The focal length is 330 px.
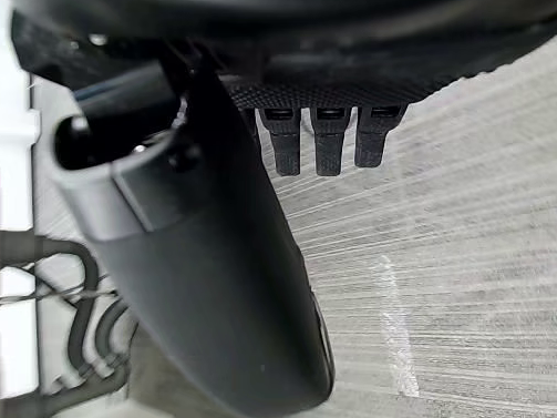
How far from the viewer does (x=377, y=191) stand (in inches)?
26.78

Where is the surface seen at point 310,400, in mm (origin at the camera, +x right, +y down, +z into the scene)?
(7, 39, 69)

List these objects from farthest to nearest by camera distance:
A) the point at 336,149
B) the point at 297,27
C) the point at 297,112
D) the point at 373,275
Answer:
the point at 373,275, the point at 336,149, the point at 297,112, the point at 297,27

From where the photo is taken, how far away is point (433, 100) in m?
0.592

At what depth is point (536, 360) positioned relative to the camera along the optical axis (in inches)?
19.27

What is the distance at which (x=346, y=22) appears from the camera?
4.6 cm

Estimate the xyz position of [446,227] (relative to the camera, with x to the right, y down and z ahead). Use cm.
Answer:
(30.2, 3.4, 58.0)

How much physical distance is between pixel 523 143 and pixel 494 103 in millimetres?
82

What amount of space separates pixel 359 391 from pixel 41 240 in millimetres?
767

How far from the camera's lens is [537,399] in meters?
0.489

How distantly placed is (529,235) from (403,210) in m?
0.211

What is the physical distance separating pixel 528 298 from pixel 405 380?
0.933ft

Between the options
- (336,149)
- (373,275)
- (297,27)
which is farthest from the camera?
(373,275)

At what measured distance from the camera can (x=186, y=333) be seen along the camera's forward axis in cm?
5.6

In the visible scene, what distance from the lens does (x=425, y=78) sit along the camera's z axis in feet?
0.210

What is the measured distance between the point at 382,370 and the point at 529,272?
0.348 meters

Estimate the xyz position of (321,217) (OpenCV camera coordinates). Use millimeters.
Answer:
(102, 21, 788)

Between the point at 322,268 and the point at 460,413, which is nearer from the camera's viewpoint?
the point at 460,413

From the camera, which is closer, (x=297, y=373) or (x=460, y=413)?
(x=297, y=373)

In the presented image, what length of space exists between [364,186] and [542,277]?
34.5 centimetres

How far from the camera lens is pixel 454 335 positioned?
0.576 m

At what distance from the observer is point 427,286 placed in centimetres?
60.9

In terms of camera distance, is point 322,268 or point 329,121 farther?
point 322,268
